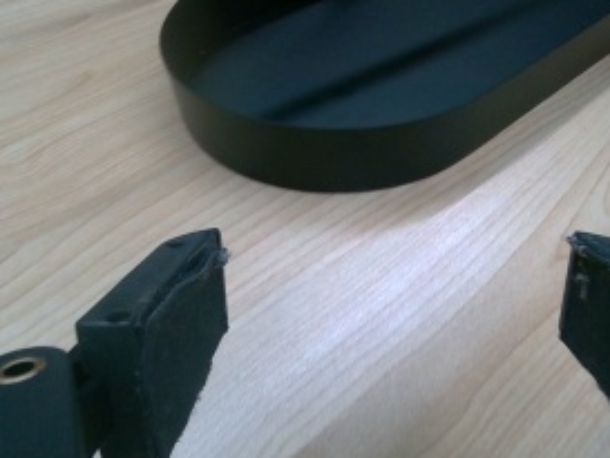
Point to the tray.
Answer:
(345, 159)

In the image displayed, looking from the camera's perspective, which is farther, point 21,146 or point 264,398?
point 21,146

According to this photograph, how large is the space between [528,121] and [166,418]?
191 millimetres

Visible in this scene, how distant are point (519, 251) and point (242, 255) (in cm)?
9.5

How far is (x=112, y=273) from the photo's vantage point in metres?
0.167

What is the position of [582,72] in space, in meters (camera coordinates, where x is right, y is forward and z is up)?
(0.135, 0.223, 0.076)

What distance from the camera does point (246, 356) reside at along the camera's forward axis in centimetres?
14.3

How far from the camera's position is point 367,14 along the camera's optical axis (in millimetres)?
270

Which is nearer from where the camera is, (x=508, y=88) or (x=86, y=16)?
(x=508, y=88)

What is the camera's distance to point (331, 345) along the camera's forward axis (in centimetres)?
14.3

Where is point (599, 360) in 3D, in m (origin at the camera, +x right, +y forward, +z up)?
(0.052, 0.080, -0.023)

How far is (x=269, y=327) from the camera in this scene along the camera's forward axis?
0.489 ft

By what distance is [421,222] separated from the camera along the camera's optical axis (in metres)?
0.172

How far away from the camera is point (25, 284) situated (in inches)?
6.57

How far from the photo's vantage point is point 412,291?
153 mm

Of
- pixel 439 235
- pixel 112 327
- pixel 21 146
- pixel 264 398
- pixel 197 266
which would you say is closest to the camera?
pixel 112 327

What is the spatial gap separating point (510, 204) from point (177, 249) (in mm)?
130

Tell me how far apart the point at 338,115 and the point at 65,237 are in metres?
0.118
